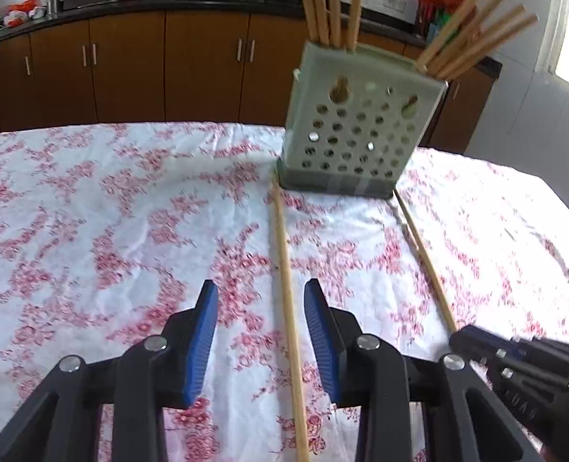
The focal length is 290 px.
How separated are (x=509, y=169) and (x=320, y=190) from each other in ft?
1.736

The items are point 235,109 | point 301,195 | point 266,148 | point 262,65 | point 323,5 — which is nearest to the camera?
point 323,5

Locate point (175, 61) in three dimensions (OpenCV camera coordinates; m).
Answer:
(-0.486, -0.773, 1.108)

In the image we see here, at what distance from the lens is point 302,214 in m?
0.265

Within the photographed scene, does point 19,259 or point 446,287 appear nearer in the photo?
point 19,259

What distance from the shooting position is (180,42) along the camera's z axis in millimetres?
1048

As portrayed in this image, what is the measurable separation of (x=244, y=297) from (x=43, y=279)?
6.07 inches

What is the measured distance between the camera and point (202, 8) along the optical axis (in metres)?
0.953

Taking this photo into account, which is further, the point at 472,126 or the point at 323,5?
the point at 472,126

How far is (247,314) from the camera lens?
0.608 ft

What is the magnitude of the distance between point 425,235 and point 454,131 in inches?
69.50

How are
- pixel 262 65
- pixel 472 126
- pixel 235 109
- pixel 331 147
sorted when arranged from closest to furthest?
pixel 331 147 < pixel 262 65 < pixel 235 109 < pixel 472 126

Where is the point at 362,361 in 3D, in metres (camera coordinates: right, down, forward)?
(0.022, 0.036, 0.074)

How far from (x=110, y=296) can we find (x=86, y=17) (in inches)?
56.31

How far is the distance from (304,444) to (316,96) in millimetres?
243

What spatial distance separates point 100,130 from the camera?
0.311 meters

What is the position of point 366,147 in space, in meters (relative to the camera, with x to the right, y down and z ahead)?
(0.079, -0.078, 0.264)

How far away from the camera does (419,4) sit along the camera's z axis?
55.04 inches

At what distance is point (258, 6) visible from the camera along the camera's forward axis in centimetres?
99.4

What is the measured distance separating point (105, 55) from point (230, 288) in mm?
1403

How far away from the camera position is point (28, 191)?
0.214 meters

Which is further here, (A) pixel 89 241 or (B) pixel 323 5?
(A) pixel 89 241

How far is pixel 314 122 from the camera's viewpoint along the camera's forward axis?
24.3cm
